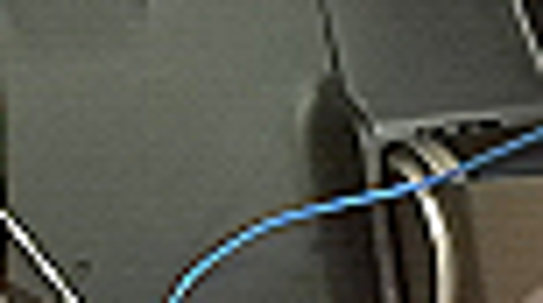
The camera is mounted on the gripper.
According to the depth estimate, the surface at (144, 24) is 42.4 centimeters from the camera.
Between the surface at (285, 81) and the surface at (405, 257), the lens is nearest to the surface at (405, 257).
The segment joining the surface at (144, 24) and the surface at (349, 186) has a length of 17.3 centimeters.
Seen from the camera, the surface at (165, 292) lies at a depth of 39.2 centimeters.
